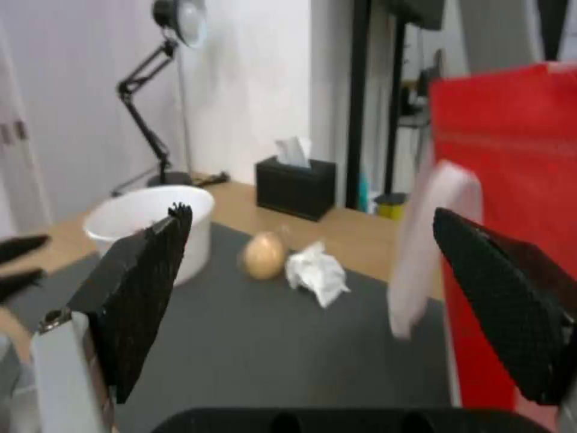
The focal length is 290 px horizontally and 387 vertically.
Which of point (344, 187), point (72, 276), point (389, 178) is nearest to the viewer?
point (72, 276)

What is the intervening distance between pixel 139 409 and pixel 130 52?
1.088 m

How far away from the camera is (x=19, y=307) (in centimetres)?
51.1

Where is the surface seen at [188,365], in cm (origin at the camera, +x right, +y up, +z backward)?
(-14.6, -16.4, -42.5)

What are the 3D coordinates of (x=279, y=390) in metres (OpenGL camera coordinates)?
(-0.012, -0.175, -0.389)

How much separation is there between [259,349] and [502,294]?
1.300ft

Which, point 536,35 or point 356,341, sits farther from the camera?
point 536,35

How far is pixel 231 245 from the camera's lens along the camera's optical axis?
2.221 feet

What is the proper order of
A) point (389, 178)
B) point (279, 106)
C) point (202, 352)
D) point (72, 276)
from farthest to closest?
point (389, 178), point (279, 106), point (72, 276), point (202, 352)

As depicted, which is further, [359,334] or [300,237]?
[300,237]

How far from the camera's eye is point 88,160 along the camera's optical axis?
118.0 cm

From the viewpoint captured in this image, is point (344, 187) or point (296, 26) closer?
point (296, 26)

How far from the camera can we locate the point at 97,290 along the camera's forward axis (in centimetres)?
7.7

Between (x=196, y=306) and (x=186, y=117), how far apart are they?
2.440 ft

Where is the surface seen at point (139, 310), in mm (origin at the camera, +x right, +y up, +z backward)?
(-44, -21, -86)

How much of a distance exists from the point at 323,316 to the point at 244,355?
0.462 ft

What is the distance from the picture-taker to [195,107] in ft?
3.515

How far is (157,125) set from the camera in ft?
3.685

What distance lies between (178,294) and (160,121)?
0.741 m

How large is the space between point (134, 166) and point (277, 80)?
2.493 ft

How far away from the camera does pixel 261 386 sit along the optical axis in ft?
1.290

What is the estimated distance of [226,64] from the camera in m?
0.947

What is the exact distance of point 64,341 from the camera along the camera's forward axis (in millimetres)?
66
